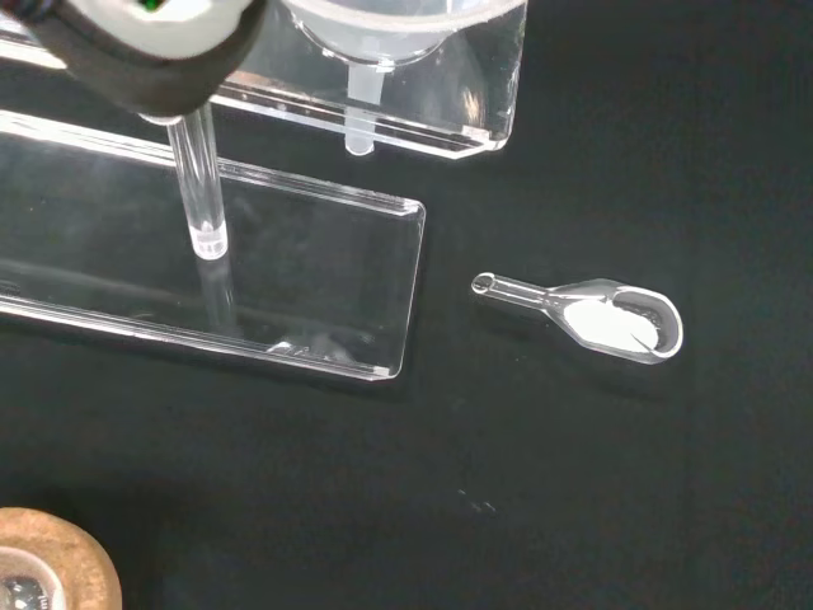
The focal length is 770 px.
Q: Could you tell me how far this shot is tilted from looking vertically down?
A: 23°
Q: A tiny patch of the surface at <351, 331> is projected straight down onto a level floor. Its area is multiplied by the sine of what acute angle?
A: 90°
